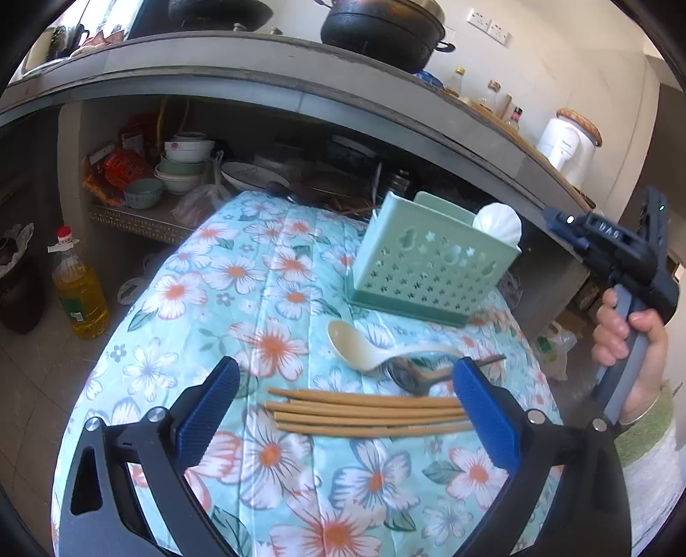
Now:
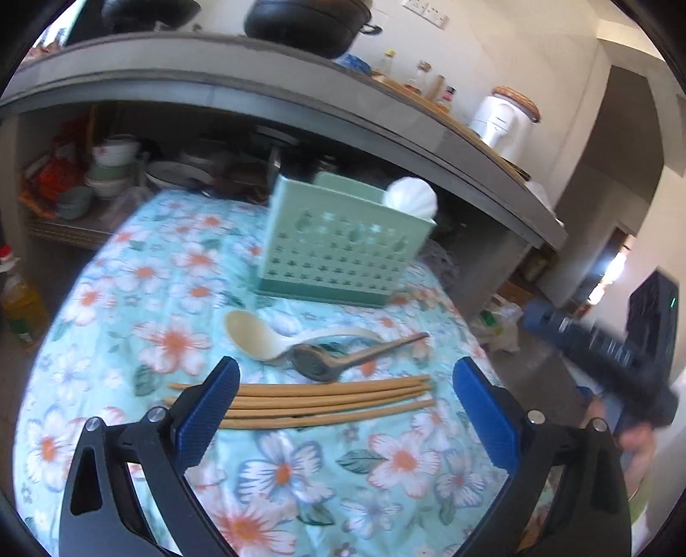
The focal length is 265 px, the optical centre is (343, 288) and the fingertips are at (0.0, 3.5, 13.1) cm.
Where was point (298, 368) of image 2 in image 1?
[395, 380]
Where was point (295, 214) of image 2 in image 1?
[400, 231]
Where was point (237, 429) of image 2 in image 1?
[335, 437]
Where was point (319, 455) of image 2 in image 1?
[408, 464]
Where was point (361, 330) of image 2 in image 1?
[448, 347]
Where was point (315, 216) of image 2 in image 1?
[419, 234]
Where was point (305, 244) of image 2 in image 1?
[404, 261]
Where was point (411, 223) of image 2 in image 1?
[501, 248]
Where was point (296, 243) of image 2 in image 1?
[397, 259]
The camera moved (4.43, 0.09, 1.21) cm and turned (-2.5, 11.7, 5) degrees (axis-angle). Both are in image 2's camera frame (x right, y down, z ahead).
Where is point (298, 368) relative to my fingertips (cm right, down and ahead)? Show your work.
Match in image 1: (395, 380)
Lens distortion: too large to triangulate
Depth ≈ 21.8 cm
Right of the camera ≈ -3.9 cm
Down from the camera ≈ 6.9 cm
From the fingertips = (right, down, depth) - fingertips = (-3.9, 6.9, 21.8) - (0.0, 3.5, 13.1) = (-3.9, 3.4, 8.7) cm
Between the fingers? no
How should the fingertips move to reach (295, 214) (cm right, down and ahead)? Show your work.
Match in image 1: (400, 231)
Lens distortion: too large to triangulate
Depth ≈ 23.9 cm
Right of the camera ≈ -4.5 cm
Down from the camera ≈ -7.0 cm
From the fingertips = (right, down, depth) - fingertips = (-4.5, -7.0, 23.9) - (0.0, 3.5, 13.1) = (-4.5, -10.5, 10.8) cm
Between the fingers? no
